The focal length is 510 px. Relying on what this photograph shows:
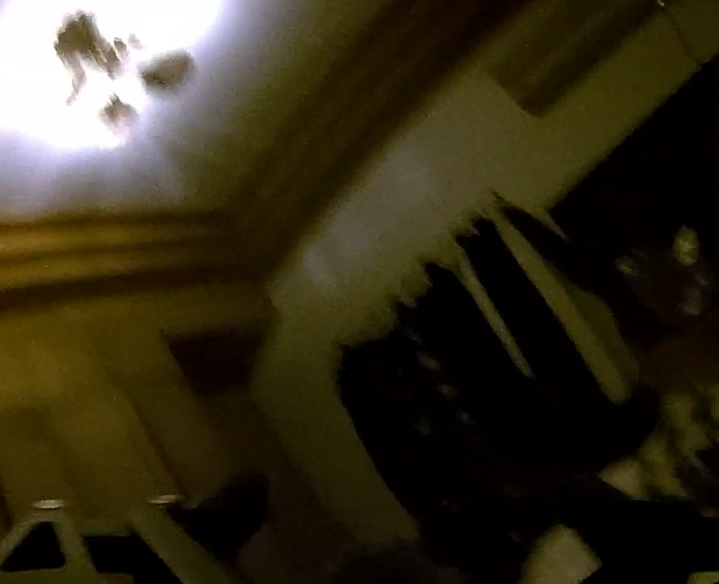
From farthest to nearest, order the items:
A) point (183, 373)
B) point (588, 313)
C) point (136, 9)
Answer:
point (183, 373), point (588, 313), point (136, 9)

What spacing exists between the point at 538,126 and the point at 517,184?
1.000 ft

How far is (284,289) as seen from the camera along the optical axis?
3.274m

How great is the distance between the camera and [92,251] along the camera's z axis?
233.2cm

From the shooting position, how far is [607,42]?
2087 millimetres

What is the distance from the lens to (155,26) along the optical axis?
1.538m

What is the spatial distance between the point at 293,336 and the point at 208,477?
1195 mm

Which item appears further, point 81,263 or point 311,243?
point 311,243

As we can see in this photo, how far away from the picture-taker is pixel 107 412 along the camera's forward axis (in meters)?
2.087

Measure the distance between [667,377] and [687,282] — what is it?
36.8 centimetres

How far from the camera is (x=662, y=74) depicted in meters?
1.919

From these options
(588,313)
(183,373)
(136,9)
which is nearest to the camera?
(136,9)

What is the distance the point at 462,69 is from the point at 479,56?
11.6cm

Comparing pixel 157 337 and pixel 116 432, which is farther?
pixel 157 337

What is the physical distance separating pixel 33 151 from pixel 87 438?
1.193 meters

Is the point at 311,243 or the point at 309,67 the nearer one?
the point at 309,67

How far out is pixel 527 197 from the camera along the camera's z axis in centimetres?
229.9

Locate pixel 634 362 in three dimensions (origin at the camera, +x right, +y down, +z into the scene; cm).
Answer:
(106.2, 25.9, 181.5)

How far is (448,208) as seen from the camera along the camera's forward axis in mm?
2551

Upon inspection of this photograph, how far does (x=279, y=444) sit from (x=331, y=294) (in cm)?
100.8

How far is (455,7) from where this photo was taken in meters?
2.330

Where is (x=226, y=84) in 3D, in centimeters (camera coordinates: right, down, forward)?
(-59.3, -91.7, 212.8)

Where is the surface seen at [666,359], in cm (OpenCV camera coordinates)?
(113.6, 23.4, 169.1)
